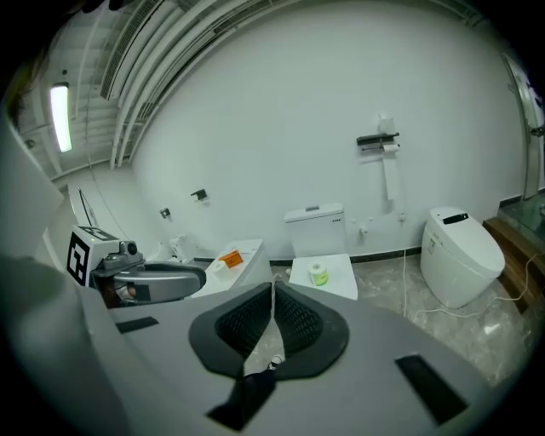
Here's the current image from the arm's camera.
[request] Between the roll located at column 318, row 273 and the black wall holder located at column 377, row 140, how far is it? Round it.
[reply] ~95 centimeters
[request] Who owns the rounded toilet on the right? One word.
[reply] Unknown
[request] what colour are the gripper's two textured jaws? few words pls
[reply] Black or dark grey
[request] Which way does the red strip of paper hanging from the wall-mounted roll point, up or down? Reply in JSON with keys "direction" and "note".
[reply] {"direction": "down", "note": "the hanging paper is white, not red"}
